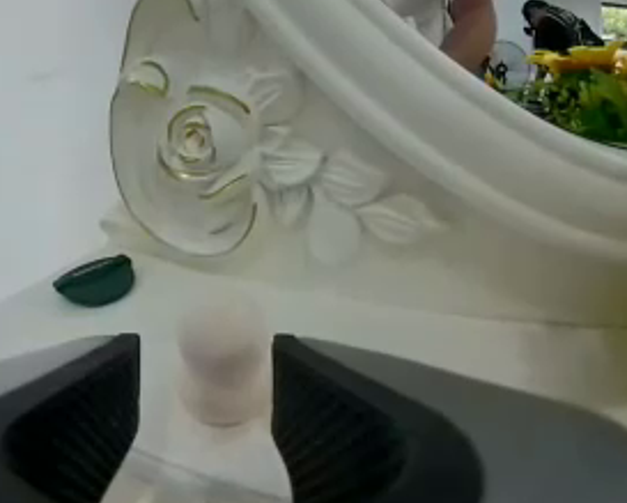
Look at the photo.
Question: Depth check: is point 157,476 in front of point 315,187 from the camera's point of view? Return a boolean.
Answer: true

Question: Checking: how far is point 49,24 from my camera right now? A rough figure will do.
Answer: 27 centimeters

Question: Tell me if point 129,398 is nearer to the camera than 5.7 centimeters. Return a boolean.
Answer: false

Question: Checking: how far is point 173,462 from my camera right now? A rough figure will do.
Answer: 12 centimeters

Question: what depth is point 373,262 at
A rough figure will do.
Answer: 20 centimeters

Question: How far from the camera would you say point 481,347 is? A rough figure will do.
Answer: 19 centimeters

